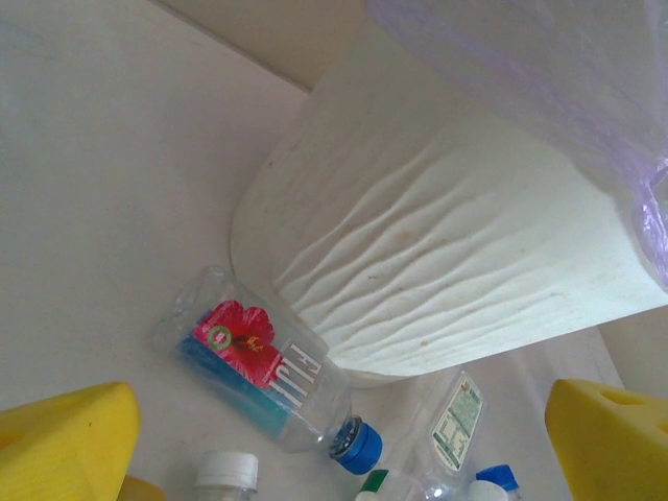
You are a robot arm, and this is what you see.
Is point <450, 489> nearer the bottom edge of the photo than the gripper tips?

yes

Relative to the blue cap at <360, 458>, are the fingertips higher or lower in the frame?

higher

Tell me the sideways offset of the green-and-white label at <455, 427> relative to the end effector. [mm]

right by 84 mm

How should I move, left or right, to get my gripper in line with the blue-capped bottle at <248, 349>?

left

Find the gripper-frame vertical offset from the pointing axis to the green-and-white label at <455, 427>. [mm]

down by 170 mm

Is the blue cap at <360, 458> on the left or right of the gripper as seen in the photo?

right

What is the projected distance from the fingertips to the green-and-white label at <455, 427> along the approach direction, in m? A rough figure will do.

0.14 m

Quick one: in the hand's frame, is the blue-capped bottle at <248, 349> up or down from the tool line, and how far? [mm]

down by 78 mm

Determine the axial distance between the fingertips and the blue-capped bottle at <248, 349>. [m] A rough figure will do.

0.11 m

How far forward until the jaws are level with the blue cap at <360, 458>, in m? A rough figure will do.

0.11 m

